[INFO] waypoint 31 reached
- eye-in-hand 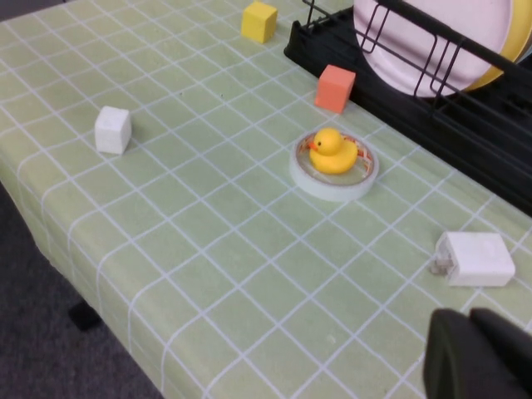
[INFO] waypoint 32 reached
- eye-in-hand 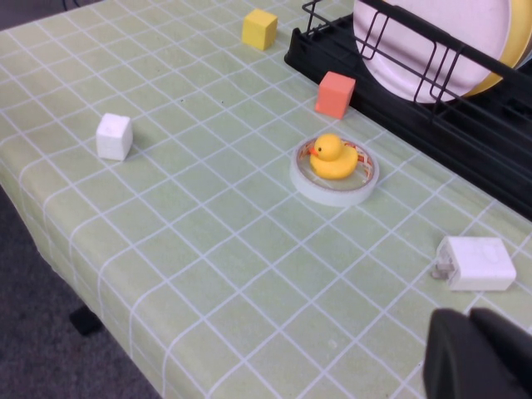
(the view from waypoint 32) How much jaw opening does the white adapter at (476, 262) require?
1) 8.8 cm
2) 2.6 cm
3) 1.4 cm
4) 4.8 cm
4
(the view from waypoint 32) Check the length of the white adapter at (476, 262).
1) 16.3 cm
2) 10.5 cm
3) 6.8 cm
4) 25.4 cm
3
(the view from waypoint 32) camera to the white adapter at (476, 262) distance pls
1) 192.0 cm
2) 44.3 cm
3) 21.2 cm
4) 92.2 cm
2
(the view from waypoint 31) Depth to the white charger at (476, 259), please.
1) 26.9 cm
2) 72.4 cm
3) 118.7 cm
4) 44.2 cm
4
